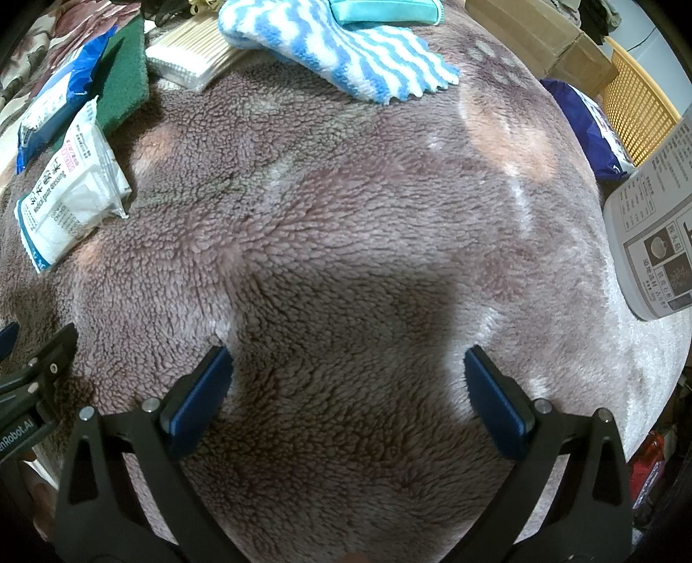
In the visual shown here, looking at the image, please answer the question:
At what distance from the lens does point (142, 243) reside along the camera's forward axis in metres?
0.130

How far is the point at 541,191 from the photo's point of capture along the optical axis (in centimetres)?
15.8

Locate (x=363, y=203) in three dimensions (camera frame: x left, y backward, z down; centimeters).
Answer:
(-1.2, -14.4, -4.0)

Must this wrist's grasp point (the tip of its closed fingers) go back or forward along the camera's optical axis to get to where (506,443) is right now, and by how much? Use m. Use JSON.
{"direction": "back", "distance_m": 0.073}

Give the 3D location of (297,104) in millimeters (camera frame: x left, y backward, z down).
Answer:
(32, -158, -121)

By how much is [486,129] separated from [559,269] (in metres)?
0.122

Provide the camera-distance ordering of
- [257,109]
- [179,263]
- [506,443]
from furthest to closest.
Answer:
[257,109] → [179,263] → [506,443]

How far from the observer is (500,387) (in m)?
0.070

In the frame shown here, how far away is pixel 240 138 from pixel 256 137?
1.1 cm

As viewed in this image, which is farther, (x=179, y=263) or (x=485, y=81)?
(x=485, y=81)

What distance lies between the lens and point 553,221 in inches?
6.11

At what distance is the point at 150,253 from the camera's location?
0.417 ft

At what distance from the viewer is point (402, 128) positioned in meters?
0.157

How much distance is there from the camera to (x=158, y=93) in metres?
0.152

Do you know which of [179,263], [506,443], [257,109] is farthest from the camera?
[257,109]

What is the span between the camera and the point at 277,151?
0.489ft

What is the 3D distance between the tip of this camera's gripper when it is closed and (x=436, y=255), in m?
0.073

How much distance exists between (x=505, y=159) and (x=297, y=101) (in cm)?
15.9

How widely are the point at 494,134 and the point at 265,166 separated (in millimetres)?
173

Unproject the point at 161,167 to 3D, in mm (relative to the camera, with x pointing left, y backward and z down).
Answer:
(126, -142, -75)

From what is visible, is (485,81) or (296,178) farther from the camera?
(485,81)

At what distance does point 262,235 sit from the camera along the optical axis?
0.137 meters

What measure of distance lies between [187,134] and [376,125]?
134mm

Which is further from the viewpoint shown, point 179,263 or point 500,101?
point 500,101

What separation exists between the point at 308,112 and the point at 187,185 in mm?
94

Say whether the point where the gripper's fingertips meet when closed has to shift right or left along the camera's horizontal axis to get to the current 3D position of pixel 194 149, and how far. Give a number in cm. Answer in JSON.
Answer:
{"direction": "left", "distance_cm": 10.1}

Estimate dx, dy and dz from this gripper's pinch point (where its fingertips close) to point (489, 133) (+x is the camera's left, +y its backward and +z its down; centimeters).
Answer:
(-11.5, -3.4, -14.8)
